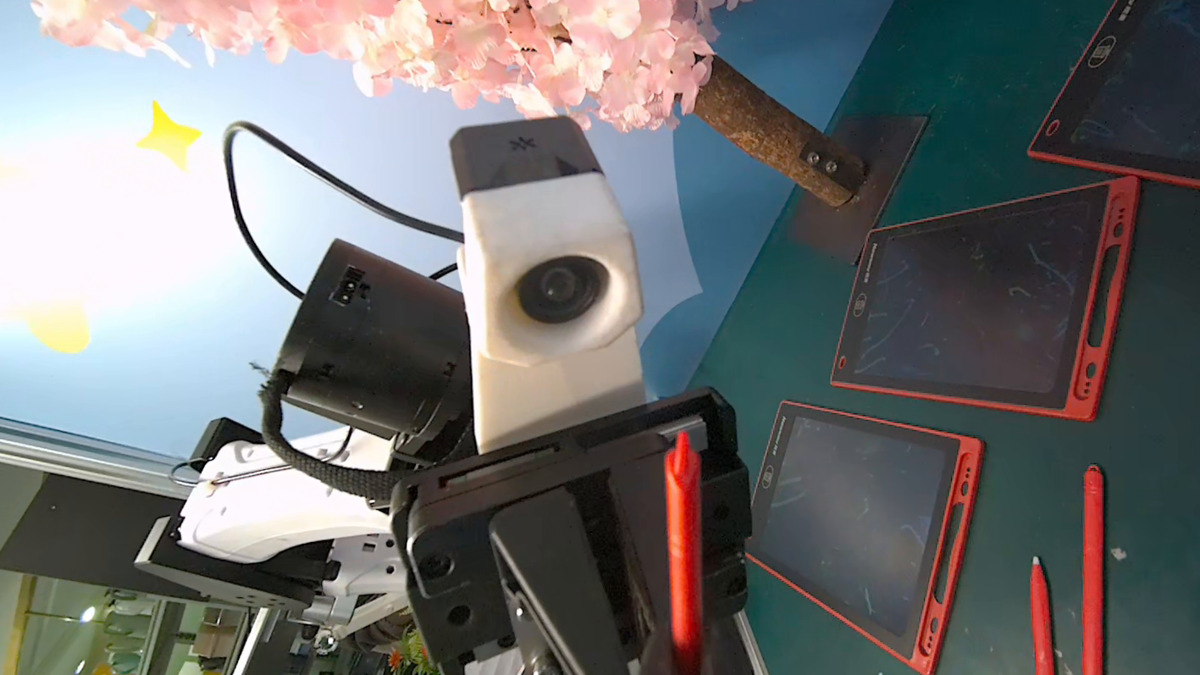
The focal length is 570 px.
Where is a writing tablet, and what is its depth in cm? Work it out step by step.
Pixel: (984, 301)
Edge pixels: (968, 403), (996, 205)
Apparent size = √((996 − 968)² + (403 − 205)²) = 200 px
Real size ≈ 14.3 cm
Distance = focal length × real size / apparent size = 570 × 14.3 / 200 = 40.8 cm
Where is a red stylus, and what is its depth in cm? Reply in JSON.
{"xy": [1041, 583], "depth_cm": 31.8}
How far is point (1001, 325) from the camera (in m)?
0.391
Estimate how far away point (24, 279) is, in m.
0.595
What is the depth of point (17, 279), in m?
0.594
